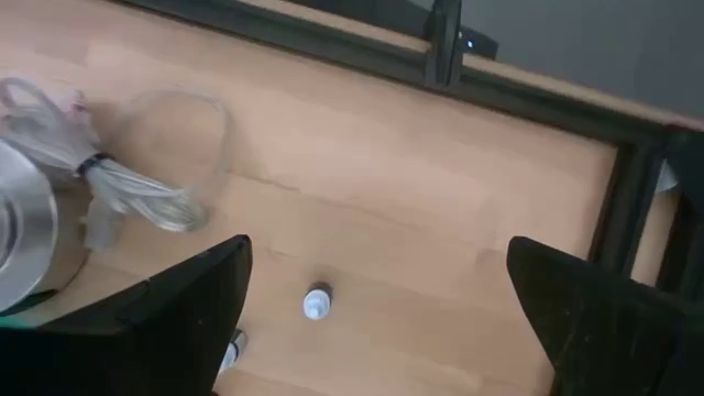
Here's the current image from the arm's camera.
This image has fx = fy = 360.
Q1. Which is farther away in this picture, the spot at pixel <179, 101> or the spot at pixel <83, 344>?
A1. The farther one is the spot at pixel <179, 101>.

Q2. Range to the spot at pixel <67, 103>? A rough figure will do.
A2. Close to 258 mm.

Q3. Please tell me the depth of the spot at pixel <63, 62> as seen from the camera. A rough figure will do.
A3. About 268 mm from the camera.

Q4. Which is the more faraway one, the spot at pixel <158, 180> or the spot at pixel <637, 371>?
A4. The farther one is the spot at pixel <158, 180>.

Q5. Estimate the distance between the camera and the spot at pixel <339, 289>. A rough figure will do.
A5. Estimated at 268 mm.

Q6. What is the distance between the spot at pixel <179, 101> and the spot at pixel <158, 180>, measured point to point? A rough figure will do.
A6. Estimated: 62 mm.

